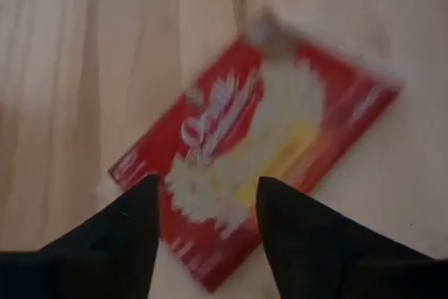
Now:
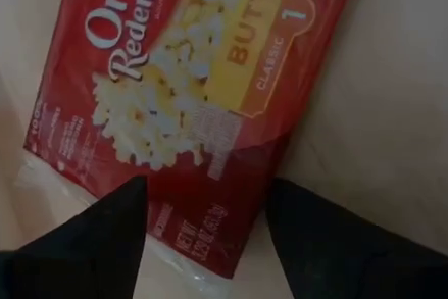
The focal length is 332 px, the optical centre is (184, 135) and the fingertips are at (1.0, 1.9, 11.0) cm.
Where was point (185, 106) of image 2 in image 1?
[222, 195]
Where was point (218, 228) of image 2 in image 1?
[215, 264]
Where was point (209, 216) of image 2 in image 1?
[212, 256]
